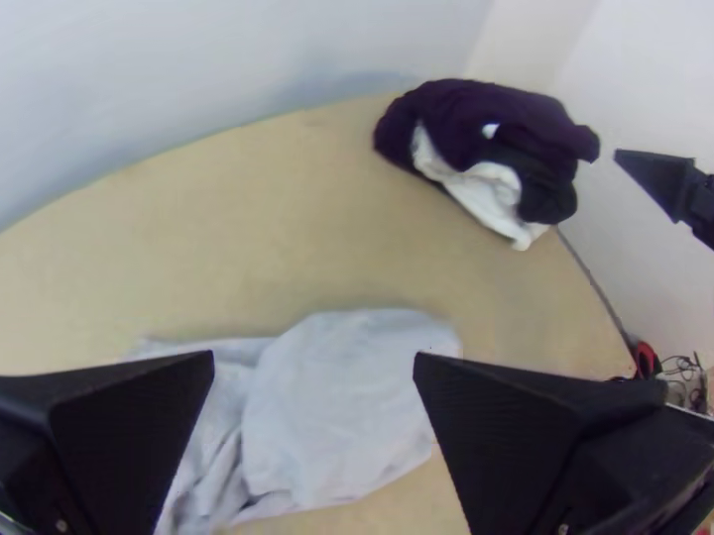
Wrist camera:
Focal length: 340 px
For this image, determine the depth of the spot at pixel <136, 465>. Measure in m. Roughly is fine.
Depth: 0.05 m.

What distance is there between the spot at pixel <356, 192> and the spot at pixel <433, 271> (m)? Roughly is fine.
It comes to 0.16 m.

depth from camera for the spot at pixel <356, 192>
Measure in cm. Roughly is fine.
Around 49 cm.

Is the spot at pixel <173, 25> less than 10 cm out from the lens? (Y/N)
N

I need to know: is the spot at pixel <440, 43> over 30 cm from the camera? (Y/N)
Y

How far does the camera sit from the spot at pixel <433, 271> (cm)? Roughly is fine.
The spot at pixel <433, 271> sits about 46 cm away.

